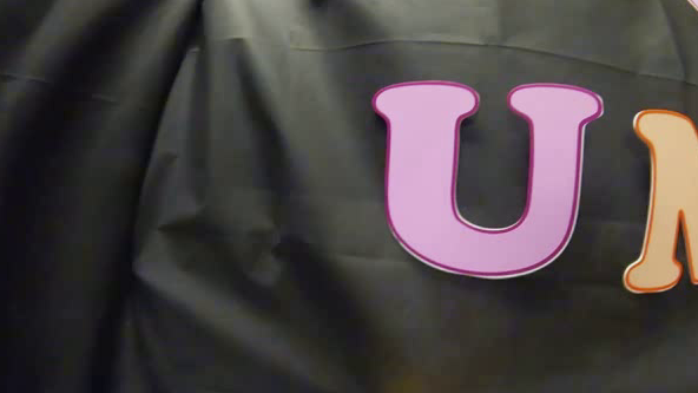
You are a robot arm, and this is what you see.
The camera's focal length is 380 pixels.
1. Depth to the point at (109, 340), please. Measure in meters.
About 0.535 m.
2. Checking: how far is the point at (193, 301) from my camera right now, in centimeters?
About 62.6 cm.
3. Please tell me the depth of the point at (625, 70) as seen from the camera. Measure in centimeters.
I'd say 48.2 cm.
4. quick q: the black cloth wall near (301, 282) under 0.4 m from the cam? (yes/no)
no
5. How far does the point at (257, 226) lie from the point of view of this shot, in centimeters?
63.4 cm, roughly.
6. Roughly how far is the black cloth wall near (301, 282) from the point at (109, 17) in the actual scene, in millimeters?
I get 633 mm.
